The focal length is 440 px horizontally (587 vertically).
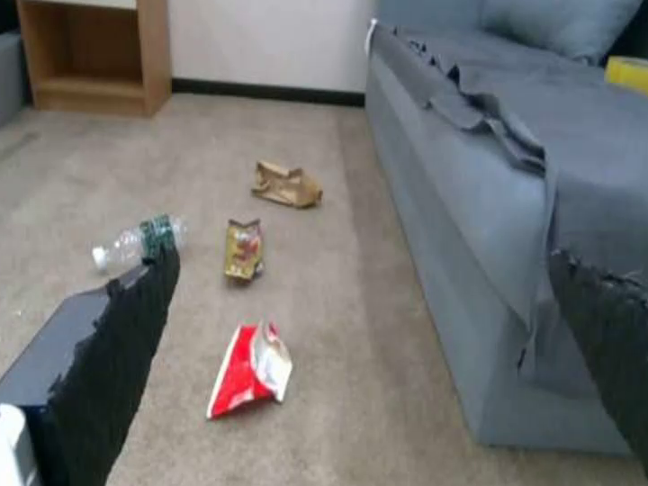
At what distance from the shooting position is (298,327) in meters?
0.780

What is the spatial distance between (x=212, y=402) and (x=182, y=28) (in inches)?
59.28

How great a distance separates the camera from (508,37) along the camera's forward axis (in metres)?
1.399

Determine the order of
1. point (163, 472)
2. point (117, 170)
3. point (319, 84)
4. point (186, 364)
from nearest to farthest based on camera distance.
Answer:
1. point (163, 472)
2. point (186, 364)
3. point (117, 170)
4. point (319, 84)

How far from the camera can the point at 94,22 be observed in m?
1.712

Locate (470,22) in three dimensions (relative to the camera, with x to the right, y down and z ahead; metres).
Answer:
(0.543, -0.612, 1.641)

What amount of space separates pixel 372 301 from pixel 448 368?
0.612ft

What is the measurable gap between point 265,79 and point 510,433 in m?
1.553

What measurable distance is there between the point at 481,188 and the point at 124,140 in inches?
47.11

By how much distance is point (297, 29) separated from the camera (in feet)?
5.981

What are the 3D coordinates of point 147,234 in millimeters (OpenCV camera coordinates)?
(-348, -12, 860)

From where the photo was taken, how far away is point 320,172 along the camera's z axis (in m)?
1.334

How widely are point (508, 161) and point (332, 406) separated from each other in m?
0.352

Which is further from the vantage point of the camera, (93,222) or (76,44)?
(76,44)

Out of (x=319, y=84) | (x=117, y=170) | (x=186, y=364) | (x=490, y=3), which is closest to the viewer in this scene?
(x=186, y=364)

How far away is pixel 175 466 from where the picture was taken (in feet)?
1.795

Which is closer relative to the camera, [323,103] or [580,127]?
[580,127]

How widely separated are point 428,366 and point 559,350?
28.8 cm

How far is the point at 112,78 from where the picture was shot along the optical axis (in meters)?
1.655

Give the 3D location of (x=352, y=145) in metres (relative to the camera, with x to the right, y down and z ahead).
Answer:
(0.099, -0.255, 1.544)

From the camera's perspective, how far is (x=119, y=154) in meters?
1.306

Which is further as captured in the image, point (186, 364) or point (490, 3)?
point (490, 3)

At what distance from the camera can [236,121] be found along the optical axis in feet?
5.325
